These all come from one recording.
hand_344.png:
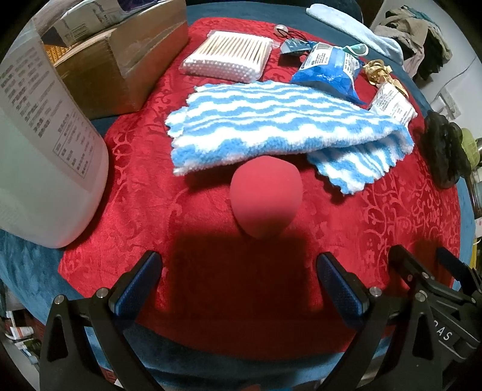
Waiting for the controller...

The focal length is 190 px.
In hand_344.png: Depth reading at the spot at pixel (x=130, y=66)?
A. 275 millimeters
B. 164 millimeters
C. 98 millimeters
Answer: C. 98 millimeters
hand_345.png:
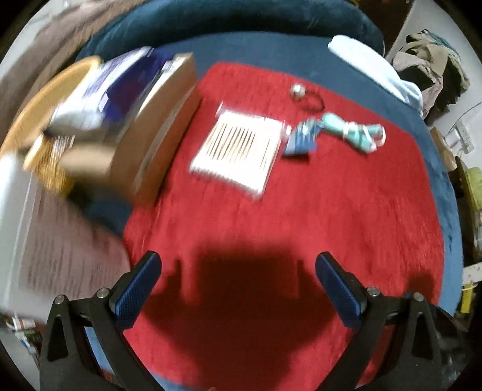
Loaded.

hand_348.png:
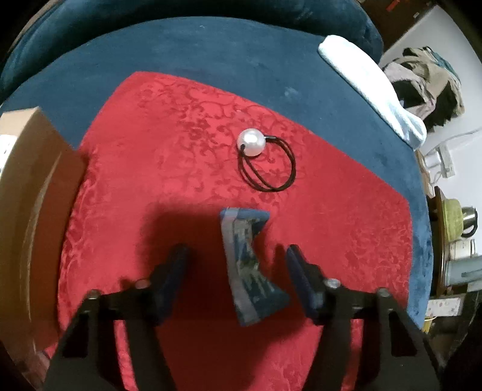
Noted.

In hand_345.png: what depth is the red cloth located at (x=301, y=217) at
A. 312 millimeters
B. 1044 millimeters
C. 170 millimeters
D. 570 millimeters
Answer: C. 170 millimeters
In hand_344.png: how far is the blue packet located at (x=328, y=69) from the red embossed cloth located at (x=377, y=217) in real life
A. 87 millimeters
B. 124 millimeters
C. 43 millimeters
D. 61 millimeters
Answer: B. 124 millimeters
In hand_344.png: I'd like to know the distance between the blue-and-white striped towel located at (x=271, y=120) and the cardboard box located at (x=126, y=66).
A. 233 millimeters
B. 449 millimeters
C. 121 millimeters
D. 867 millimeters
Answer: C. 121 millimeters
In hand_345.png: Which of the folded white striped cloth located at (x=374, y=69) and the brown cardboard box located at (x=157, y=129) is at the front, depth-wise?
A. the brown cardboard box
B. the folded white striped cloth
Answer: A. the brown cardboard box
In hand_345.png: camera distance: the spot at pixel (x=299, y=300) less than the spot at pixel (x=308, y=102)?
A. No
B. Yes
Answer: B. Yes
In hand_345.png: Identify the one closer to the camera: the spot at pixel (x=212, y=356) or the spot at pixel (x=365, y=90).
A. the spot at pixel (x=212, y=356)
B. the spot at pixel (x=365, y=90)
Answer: A. the spot at pixel (x=212, y=356)
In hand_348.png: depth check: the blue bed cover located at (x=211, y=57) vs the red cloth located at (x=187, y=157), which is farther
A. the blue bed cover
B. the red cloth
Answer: A. the blue bed cover
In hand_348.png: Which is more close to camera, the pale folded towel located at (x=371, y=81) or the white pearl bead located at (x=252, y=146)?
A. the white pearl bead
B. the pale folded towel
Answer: A. the white pearl bead
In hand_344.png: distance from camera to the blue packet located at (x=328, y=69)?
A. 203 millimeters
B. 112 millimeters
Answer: B. 112 millimeters
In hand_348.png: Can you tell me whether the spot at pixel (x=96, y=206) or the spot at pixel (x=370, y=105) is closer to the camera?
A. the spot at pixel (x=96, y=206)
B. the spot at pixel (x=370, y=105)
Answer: A. the spot at pixel (x=96, y=206)
